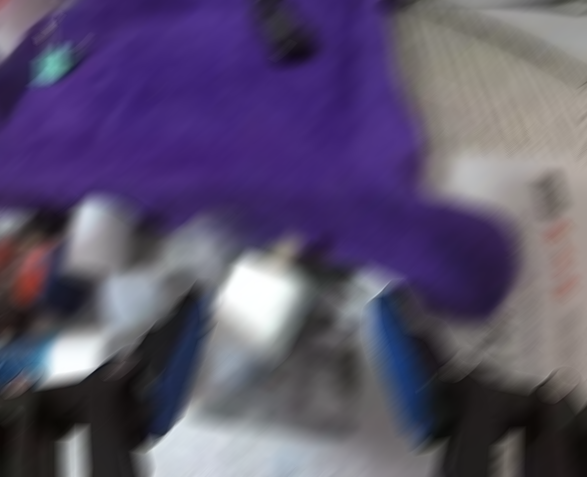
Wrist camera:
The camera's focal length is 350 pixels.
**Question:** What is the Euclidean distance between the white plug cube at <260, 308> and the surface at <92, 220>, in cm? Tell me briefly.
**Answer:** About 8.2 centimetres.

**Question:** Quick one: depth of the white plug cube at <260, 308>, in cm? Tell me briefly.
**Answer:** Around 11.4 centimetres.

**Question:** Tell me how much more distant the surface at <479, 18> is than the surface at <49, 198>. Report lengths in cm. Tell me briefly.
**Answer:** About 4.2 centimetres.

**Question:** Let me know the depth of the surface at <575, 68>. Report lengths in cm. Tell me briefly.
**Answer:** About 16.1 centimetres.

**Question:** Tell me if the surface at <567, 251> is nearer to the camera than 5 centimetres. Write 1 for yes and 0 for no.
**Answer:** 0

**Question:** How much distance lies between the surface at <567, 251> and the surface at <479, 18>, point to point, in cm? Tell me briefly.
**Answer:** I get 16.7 centimetres.

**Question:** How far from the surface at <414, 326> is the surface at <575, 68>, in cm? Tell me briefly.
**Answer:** My estimate is 22.0 centimetres.

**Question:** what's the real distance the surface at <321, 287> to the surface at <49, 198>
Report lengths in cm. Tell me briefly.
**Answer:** ~13.2 centimetres

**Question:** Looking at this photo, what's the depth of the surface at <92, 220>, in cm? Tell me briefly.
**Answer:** Looks like 13.1 centimetres.

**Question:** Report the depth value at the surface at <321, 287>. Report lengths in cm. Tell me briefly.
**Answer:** The surface at <321, 287> sits about 13.6 centimetres away.

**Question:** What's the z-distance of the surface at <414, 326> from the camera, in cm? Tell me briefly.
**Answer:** That's 9.4 centimetres.

